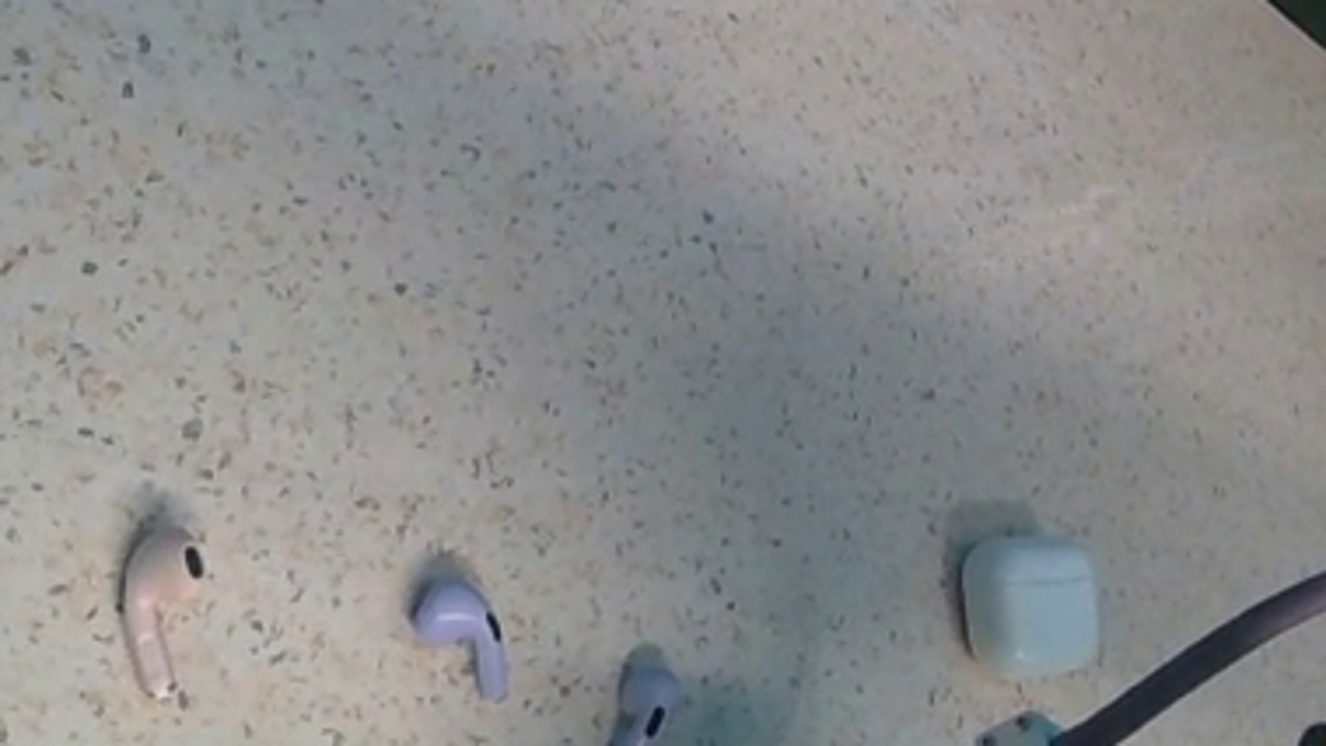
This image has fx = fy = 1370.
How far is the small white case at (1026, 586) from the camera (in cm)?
42.8
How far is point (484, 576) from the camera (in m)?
0.33
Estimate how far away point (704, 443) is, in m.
0.38
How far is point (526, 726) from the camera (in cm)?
32.3
